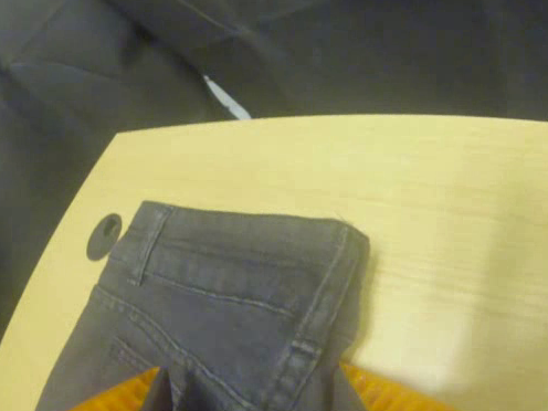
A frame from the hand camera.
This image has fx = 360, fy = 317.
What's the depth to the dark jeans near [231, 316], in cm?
16.1
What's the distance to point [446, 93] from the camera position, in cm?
43.9
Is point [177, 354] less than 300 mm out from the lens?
yes
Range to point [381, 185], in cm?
18.9
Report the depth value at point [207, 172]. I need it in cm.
27.9
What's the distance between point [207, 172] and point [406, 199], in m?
0.163
